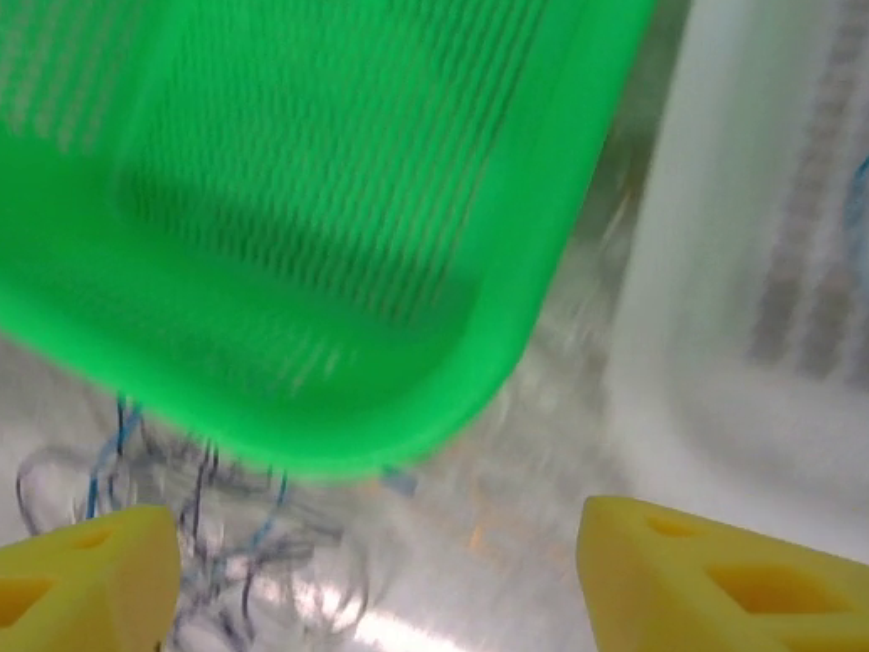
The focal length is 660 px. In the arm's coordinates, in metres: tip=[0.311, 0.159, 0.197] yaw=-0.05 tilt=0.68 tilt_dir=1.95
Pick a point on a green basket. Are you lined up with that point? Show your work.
Green basket: at (303, 131)
Where the gripper would land if it went straight down: (520, 439)
Offset right in the image ~ -0.088 m
Offset up in the image ~ 0.137 m
Image right, in the arm's axes = (cos(yaw), sin(yaw)) = (cos(-0.05), sin(-0.05)) = (0.999, -0.050)
Image up, in the arm's axes = (-sin(yaw), cos(yaw)) = (0.050, 0.999)
Move = offset right * image right + offset up * image up = -0.088 * (0.999, -0.050) + 0.137 * (0.050, 0.999) = (-0.081, 0.141) m
New position = tip + move = (0.311, 0.159) + (-0.081, 0.141) = (0.230, 0.300) m
Length of the move = sqrt((-0.081)**2 + 0.141**2) = 0.163 m
Lined up (within 0.02 m)? 0.163 >= 0.02, so no
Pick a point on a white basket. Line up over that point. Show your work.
White basket: at (797, 301)
Where the gripper would land if it went straight down: (520, 439)
Offset right in the image ~ 0.101 m
Offset up in the image ~ 0.049 m
Image right, in the arm's axes = (cos(yaw), sin(yaw)) = (cos(-0.05), sin(-0.05)) = (0.999, -0.050)
Image up, in the arm's axes = (-sin(yaw), cos(yaw)) = (0.050, 0.999)
Move = offset right * image right + offset up * image up = 0.101 * (0.999, -0.050) + 0.049 * (0.050, 0.999) = (0.103, 0.044) m
New position = tip + move = (0.311, 0.159) + (0.103, 0.044) = (0.414, 0.203) m
Length of the move = sqrt(0.103**2 + 0.044**2) = 0.112 m
Lined up already (within 0.02 m)? 0.112 >= 0.02, so no
